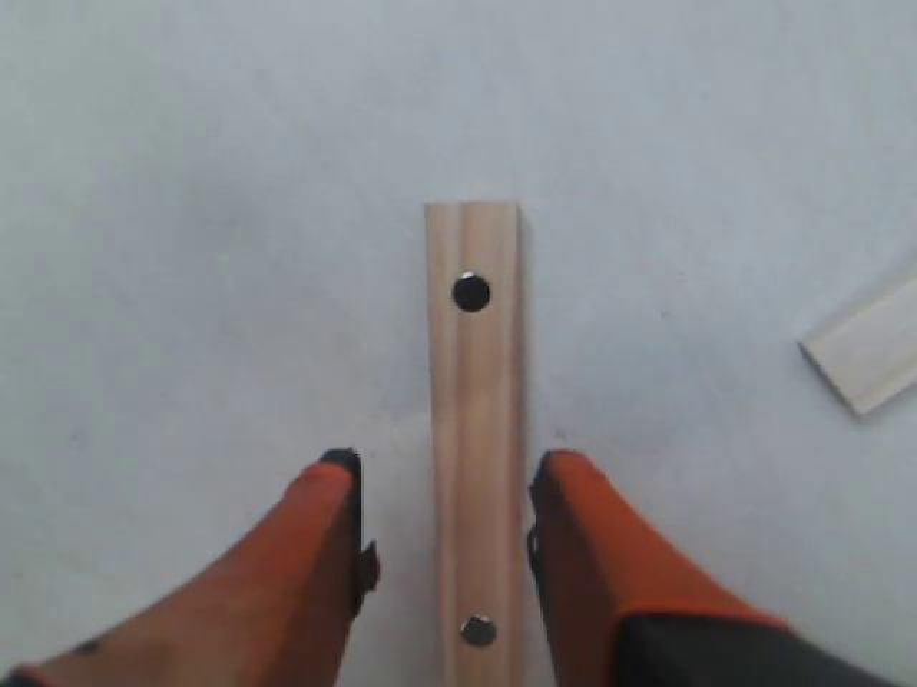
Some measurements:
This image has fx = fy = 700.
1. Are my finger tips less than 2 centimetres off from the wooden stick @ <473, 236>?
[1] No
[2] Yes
[1] No
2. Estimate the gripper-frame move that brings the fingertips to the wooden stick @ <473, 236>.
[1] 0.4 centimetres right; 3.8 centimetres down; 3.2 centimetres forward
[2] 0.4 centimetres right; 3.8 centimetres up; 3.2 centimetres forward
[2] 0.4 centimetres right; 3.8 centimetres up; 3.2 centimetres forward
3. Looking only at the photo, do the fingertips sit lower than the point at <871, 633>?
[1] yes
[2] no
[2] no
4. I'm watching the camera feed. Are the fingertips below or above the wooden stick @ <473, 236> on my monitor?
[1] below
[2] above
[1] below
